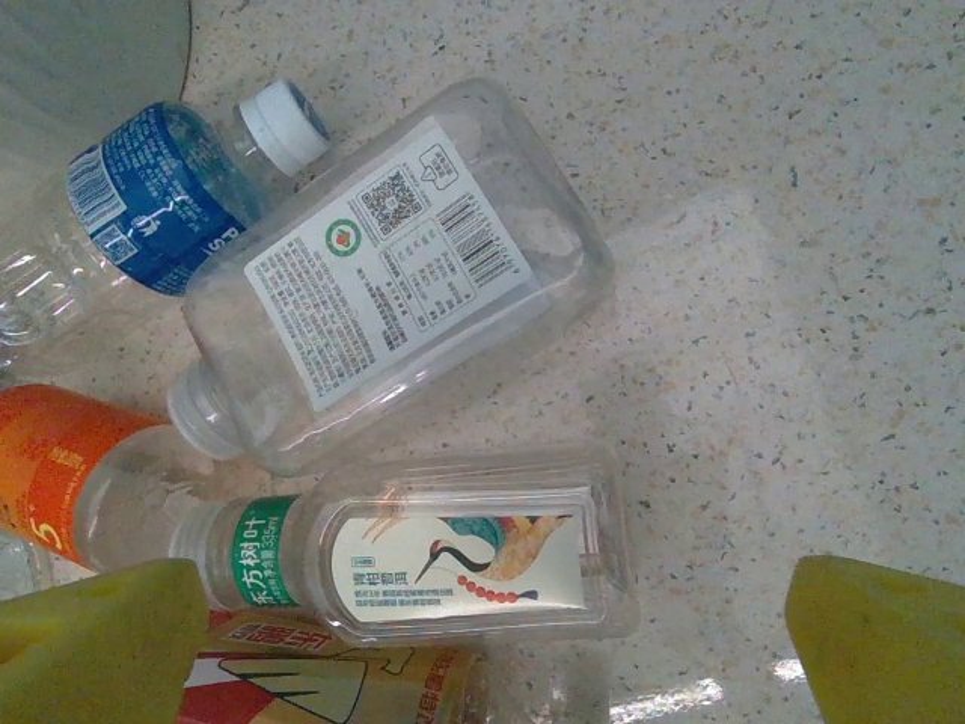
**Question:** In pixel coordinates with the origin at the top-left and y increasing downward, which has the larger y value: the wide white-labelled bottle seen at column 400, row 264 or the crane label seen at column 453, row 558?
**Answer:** The crane label.

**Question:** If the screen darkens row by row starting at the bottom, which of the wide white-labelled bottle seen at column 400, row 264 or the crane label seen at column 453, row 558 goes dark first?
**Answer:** The crane label.

